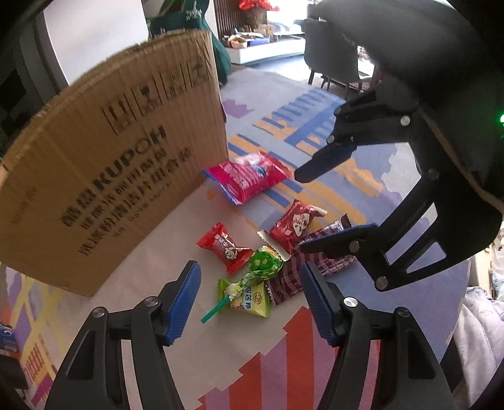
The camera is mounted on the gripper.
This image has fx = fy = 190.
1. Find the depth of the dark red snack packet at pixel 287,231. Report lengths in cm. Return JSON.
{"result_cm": 15.0}
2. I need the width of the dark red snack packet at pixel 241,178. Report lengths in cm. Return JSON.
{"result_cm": 4.1}
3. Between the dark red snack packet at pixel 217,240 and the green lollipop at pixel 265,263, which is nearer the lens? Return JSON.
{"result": "green lollipop"}
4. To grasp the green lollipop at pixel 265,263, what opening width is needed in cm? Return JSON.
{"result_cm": 2.3}
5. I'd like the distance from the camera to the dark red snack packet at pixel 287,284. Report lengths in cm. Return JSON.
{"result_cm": 14.7}
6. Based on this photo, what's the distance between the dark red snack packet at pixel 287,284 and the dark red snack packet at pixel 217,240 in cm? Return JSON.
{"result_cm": 6.8}
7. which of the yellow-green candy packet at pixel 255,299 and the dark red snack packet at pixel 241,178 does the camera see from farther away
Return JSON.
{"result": "dark red snack packet"}
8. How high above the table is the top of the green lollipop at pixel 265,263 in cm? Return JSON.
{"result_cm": 2.9}
